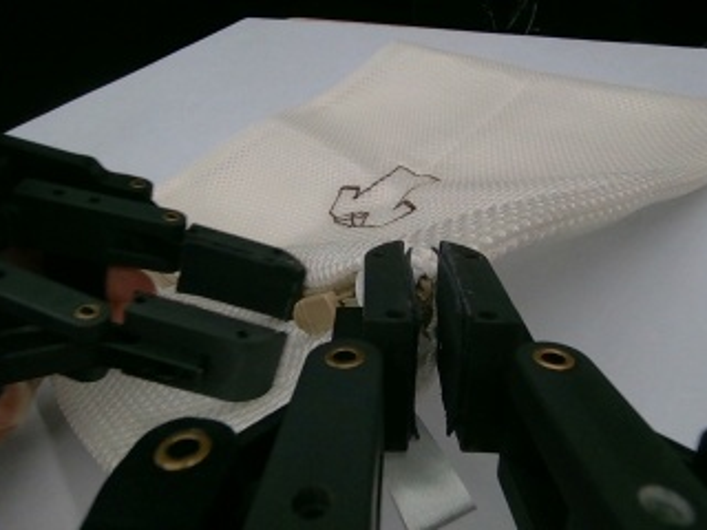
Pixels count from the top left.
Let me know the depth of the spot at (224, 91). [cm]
47.8
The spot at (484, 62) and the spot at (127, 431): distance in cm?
37.1
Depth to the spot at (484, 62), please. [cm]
39.7
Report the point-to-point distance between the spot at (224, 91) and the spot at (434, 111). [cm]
22.8
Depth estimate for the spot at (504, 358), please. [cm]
7.5
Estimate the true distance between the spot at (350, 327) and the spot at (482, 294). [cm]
2.4
